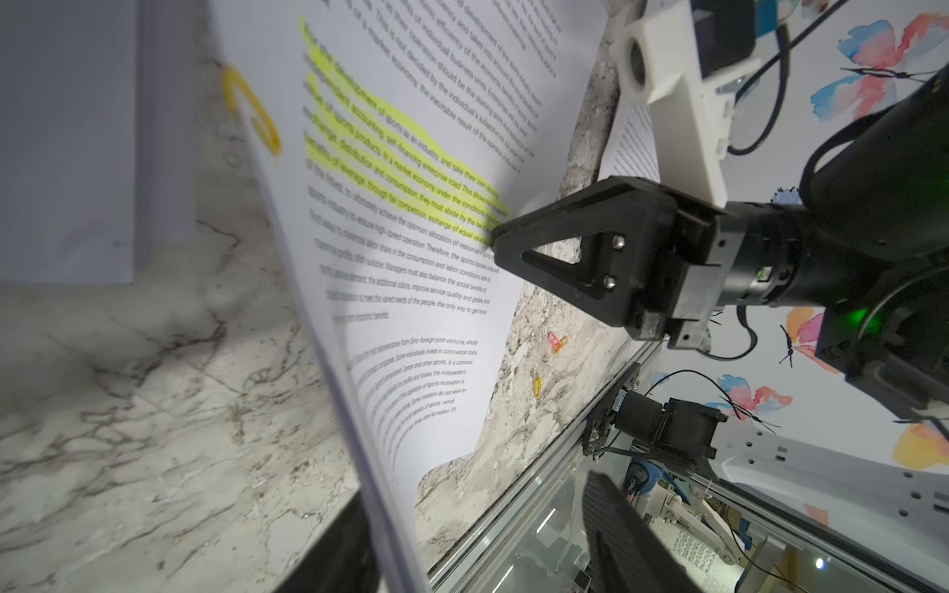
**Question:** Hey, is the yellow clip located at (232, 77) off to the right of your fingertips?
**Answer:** no

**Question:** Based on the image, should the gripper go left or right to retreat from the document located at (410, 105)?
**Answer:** right

